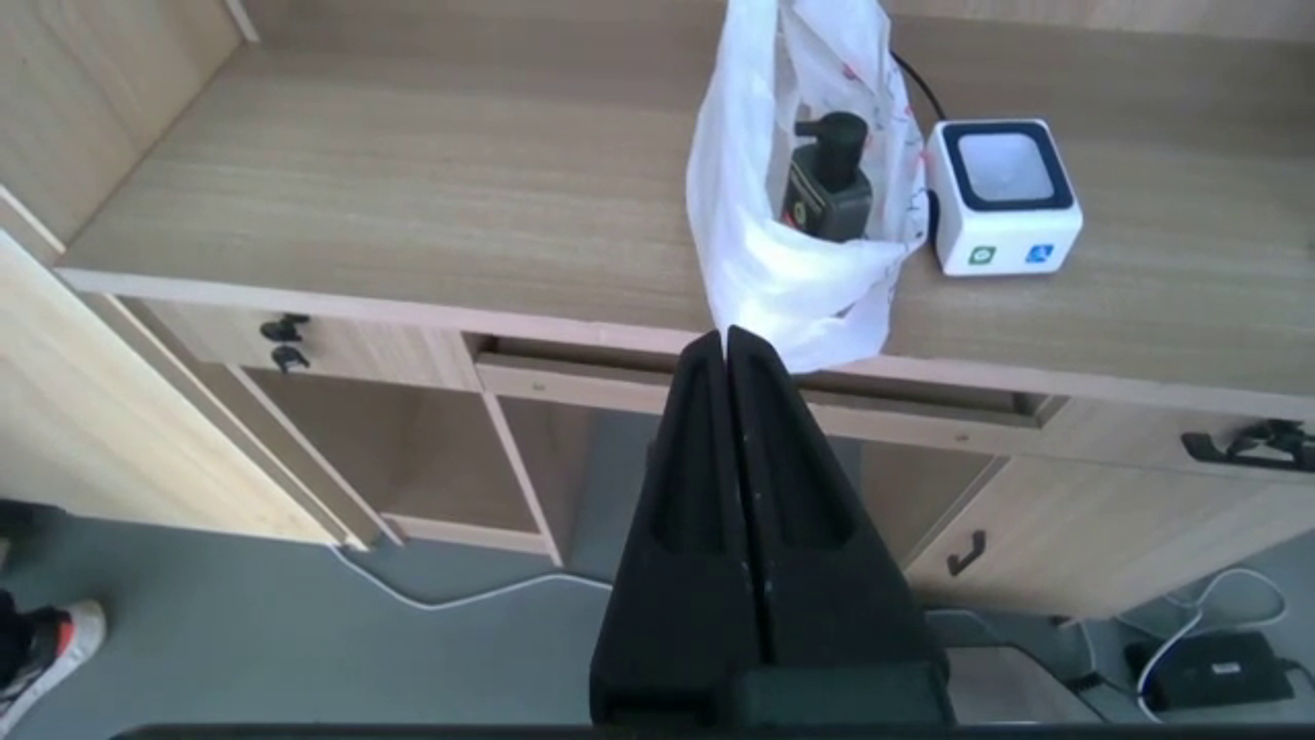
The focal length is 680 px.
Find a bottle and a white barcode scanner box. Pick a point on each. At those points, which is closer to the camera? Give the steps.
Bottle: at (829, 188), depth ≈ 40.7 cm
White barcode scanner box: at (997, 177), depth ≈ 46.9 cm
Comparison: 40.7 < 46.9
Answer: bottle
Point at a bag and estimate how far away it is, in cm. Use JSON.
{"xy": [796, 286], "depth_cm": 37.4}
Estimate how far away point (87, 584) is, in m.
1.037
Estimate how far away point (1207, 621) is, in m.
0.978
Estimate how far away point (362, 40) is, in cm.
66.3
